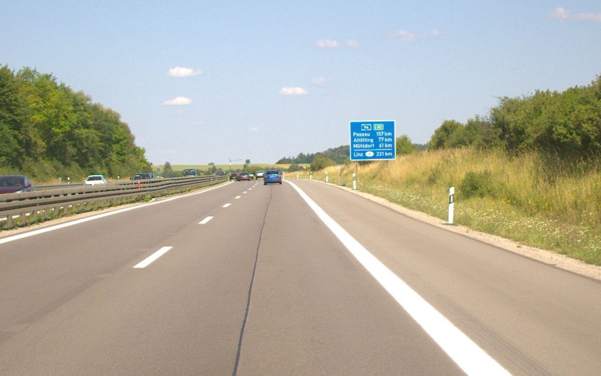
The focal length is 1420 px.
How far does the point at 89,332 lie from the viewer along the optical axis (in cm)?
1293

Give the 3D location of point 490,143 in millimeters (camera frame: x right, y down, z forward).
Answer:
(9633, -2241, 72092)

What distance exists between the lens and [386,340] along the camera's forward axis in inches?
494

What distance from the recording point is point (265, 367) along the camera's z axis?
10.9 metres

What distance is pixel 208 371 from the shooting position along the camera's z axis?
10.5 metres

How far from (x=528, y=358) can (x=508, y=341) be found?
1.01 meters

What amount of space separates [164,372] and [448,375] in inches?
83.2

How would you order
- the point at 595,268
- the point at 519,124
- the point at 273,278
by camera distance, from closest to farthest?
the point at 273,278 → the point at 595,268 → the point at 519,124

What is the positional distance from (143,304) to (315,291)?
2456 millimetres

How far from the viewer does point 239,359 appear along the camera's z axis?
1124 cm

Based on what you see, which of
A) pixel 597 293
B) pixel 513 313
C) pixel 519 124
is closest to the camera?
pixel 513 313

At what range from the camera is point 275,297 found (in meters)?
16.6

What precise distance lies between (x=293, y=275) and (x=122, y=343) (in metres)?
7.68

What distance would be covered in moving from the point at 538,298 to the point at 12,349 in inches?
284

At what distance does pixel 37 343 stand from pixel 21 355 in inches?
27.0

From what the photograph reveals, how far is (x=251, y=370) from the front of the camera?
10.6 m

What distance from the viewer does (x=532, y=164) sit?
55.9m

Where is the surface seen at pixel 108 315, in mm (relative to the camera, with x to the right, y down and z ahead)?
(-1973, 1295, 14583)

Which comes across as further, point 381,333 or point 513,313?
point 513,313

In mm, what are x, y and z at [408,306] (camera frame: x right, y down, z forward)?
(1194, 1303, 15803)

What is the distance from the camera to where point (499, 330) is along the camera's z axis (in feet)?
44.3

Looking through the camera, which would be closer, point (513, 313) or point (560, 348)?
point (560, 348)

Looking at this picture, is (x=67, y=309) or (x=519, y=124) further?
(x=519, y=124)
